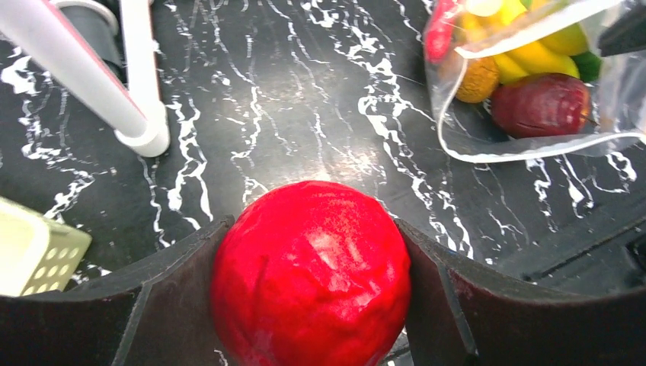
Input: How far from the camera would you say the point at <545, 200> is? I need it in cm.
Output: The point at <545, 200> appears at a camera distance of 36.0 cm.
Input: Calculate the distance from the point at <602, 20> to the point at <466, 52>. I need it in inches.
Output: The vector from the point at <602, 20> to the point at <466, 52> has a length of 3.4 in.
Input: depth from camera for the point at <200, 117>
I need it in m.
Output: Looking through the camera, the point at <200, 117> is about 0.330 m away.
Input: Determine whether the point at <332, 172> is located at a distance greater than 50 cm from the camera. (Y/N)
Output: N
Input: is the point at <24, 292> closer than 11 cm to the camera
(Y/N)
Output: N
